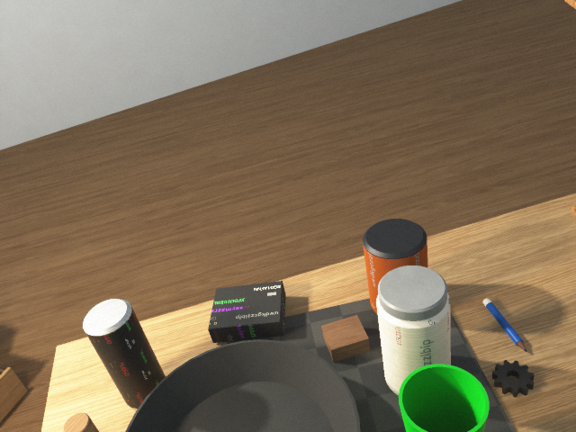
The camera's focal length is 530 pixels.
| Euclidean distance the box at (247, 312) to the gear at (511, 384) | 315 millimeters |
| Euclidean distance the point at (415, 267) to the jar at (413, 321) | 60 millimeters |
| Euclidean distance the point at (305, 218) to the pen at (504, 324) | 1607 millimeters |
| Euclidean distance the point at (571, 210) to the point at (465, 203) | 1354 millimeters |
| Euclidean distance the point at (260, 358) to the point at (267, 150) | 2208 millimeters |
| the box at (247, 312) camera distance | 678 millimeters |
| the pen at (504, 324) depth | 618 millimeters |
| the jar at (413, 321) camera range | 494 millimeters |
